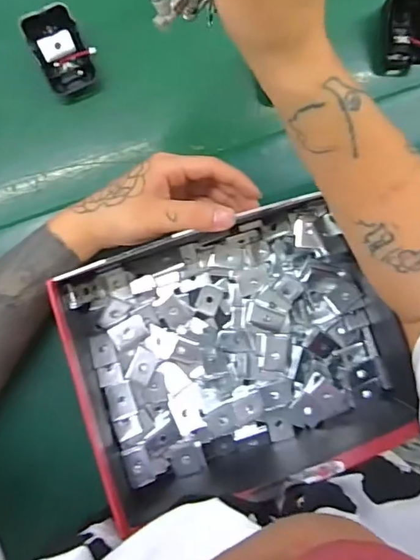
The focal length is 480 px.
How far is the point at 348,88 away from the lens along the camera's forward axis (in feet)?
0.809

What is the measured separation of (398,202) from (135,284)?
0.720ft

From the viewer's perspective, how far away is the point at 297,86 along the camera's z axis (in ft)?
0.783

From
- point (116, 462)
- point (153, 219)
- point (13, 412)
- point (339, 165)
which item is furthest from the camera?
point (13, 412)

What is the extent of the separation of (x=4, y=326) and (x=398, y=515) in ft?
0.920

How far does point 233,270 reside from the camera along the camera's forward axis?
1.367ft

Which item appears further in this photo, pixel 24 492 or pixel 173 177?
pixel 24 492

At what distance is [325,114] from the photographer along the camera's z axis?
24.8 cm

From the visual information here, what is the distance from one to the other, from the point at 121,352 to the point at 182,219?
13.1 centimetres

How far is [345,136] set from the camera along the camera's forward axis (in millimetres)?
257

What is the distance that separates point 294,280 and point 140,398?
0.530ft

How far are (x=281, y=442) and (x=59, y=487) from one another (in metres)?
0.197

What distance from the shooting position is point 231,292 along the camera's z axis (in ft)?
1.386

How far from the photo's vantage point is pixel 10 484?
415 millimetres

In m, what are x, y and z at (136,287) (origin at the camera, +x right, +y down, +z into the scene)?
(-0.062, 0.005, 0.406)

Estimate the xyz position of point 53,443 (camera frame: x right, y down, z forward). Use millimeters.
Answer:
(-139, 143, 444)

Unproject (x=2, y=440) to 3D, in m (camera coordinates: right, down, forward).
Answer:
(-0.173, 0.132, 0.417)

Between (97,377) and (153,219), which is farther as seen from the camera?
(97,377)

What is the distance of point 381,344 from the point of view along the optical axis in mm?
418

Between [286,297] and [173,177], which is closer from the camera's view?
[173,177]

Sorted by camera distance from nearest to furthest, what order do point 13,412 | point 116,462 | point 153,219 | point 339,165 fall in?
point 339,165
point 153,219
point 116,462
point 13,412

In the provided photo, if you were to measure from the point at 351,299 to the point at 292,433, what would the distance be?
0.124 metres

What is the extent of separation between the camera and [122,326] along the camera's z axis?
401mm
